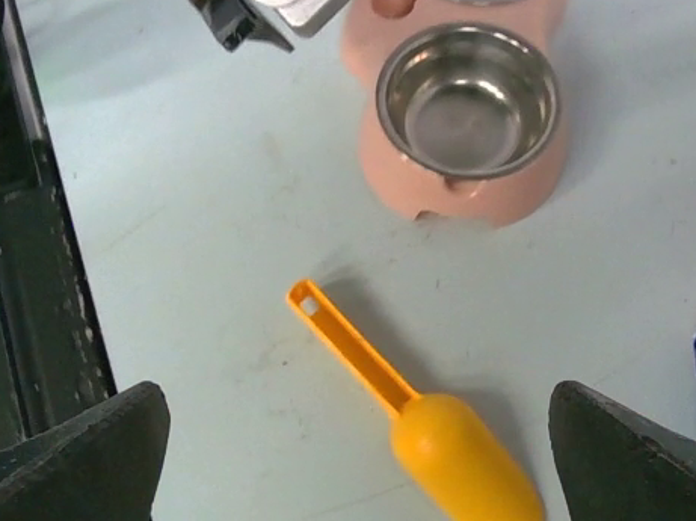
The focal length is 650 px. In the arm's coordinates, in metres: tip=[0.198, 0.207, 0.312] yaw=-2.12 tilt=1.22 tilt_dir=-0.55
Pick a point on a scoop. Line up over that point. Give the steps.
Scoop: pixel (452, 455)
Spot straight below the gripper: (368, 490)
Gap right in the image ~ 0.052 m
Gap up in the image ~ 0.018 m
Image right, in the arm's axes = (cos(yaw), sin(yaw)) = (cos(-2.12), sin(-2.12)) = (-0.522, -0.853)
Image up, in the arm's axes = (-sin(yaw), cos(yaw)) = (0.853, -0.522)
Move = gap right * image right + gap up * image up = 0.052 * (-0.522, -0.853) + 0.018 * (0.853, -0.522) = (-0.012, -0.054) m
Target = tip + move = (0.198, 0.207) + (-0.012, -0.054) = (0.186, 0.153) m
Length of the move = sqrt((-0.012)**2 + (-0.054)**2) = 0.055 m
Already lined up (within 0.02 m)? 0.055 >= 0.02, so no
